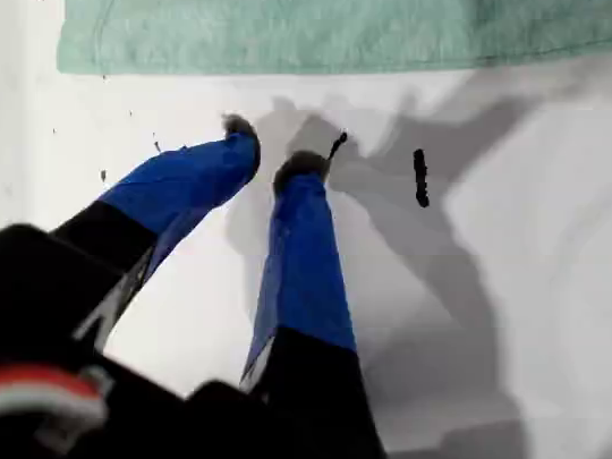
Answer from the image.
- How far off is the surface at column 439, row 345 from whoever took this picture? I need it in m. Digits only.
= 0.189
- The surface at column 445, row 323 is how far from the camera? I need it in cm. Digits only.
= 18.6
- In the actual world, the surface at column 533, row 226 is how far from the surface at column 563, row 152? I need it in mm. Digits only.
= 23
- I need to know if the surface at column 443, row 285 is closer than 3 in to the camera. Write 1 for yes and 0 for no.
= 0
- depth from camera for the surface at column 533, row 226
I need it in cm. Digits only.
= 16.7
